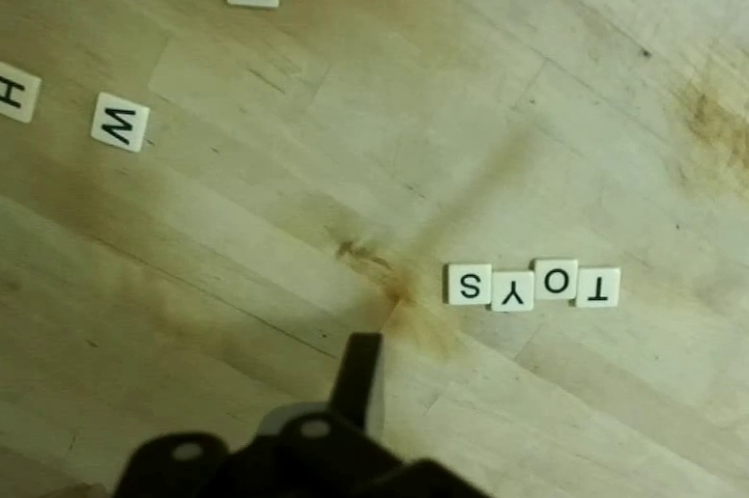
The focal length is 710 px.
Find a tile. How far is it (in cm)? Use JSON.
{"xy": [9, 93], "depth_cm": 26.9}
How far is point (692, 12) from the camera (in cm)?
27.1
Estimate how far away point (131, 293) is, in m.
0.31
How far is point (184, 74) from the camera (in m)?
0.27
